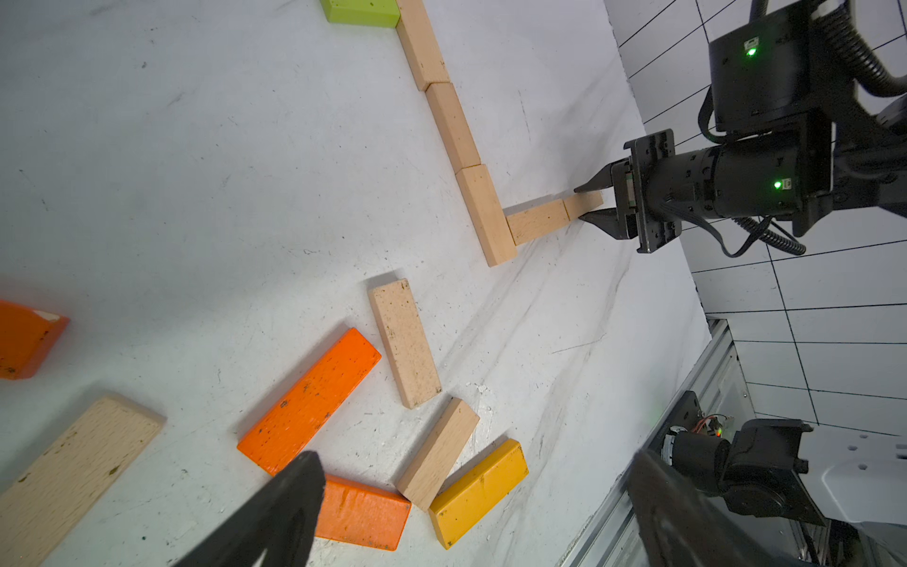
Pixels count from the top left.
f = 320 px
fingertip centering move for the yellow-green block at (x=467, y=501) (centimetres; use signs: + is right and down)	0, 17
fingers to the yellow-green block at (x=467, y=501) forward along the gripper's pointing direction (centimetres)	9
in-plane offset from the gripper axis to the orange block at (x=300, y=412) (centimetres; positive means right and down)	-10, 7
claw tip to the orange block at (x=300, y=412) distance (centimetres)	15
